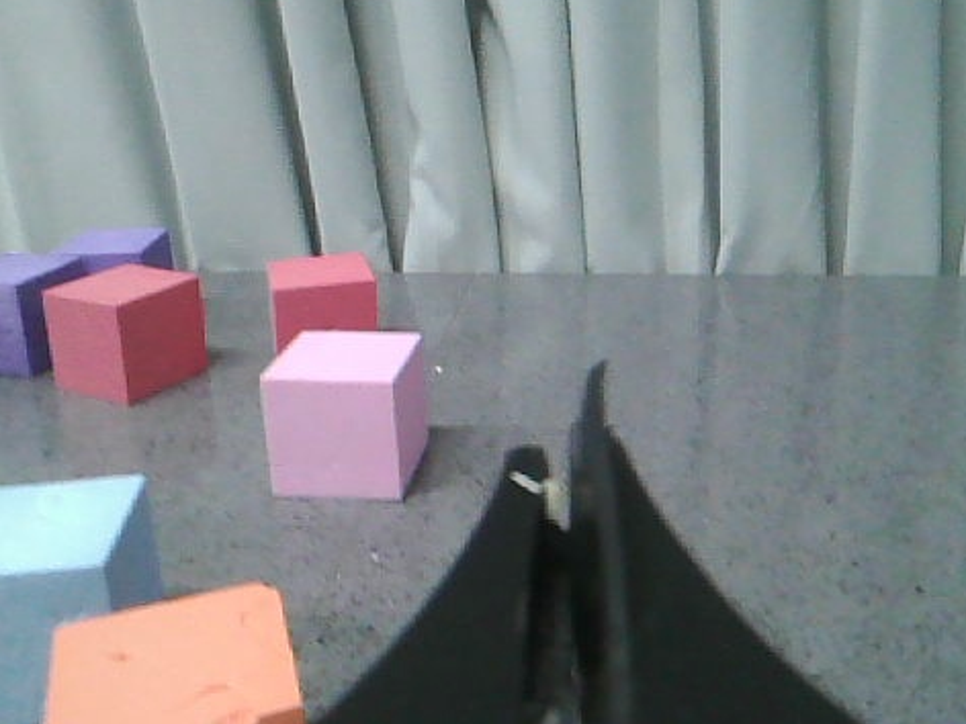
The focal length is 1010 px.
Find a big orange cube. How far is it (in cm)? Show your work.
Pixel: (189, 677)
Edge pixels: (52, 670), (295, 670)
Span in the image = 295 − 52 = 243 px
Actual span ≈ 6.6 cm
Distance = focal length × actual span ÷ span in the image = 1010 × 6.6 ÷ 243 = 27.4 cm
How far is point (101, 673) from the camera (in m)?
0.28
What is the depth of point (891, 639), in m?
0.38
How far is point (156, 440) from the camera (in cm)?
54.0
